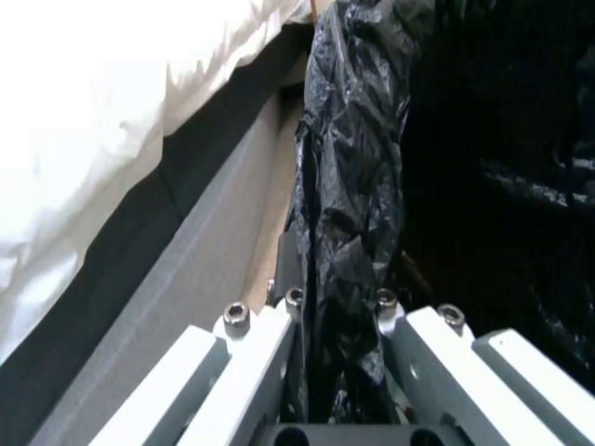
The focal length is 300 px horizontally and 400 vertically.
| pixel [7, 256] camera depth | 10.7in |
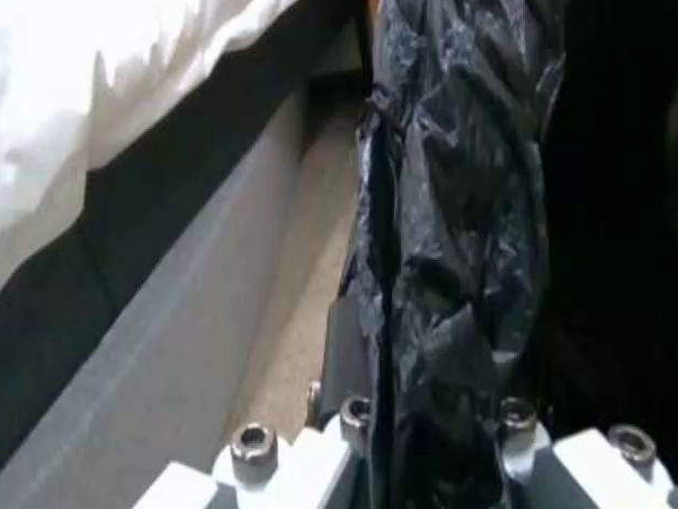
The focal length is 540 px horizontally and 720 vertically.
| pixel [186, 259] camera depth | 25.1in |
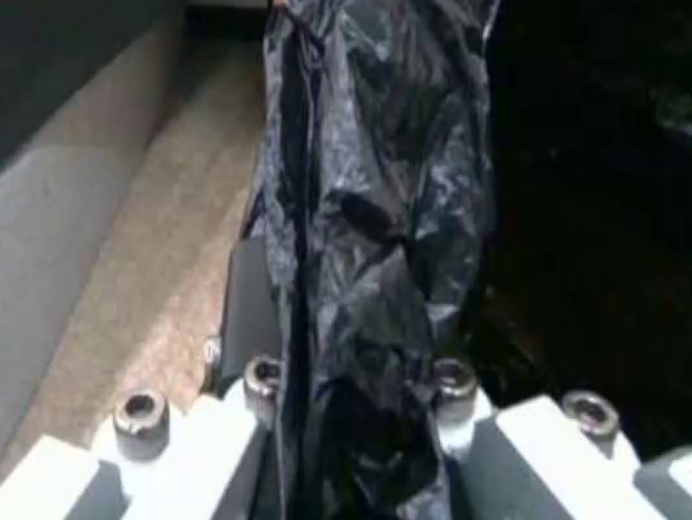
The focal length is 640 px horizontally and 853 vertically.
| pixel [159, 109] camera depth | 36.6in |
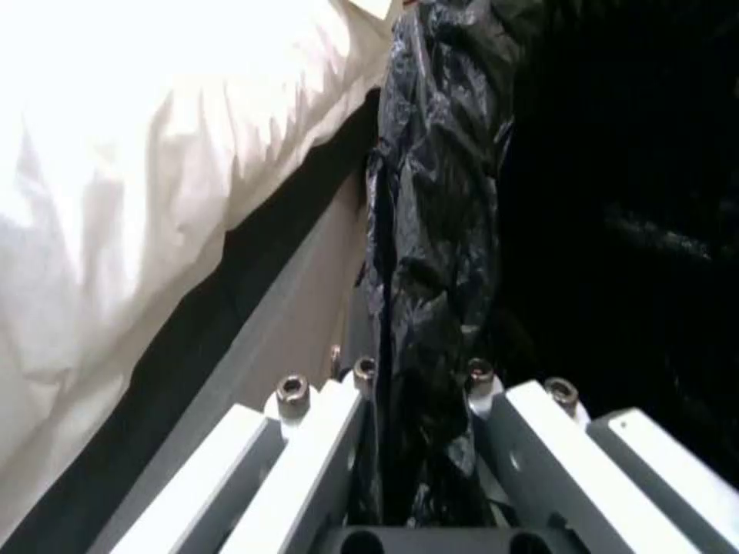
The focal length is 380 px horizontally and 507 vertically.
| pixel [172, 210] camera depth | 15.3in |
